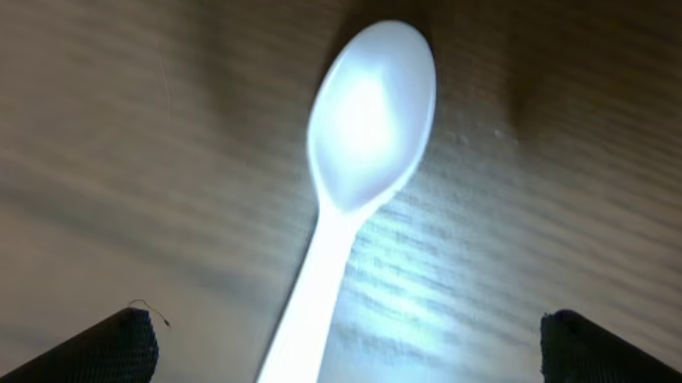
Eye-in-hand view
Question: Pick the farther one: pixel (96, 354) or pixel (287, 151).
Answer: Pixel (287, 151)

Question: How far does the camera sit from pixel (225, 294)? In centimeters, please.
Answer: 16.4 centimetres

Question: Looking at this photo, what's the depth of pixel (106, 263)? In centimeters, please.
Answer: 16.6 centimetres

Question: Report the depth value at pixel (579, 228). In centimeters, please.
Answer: 13.9 centimetres

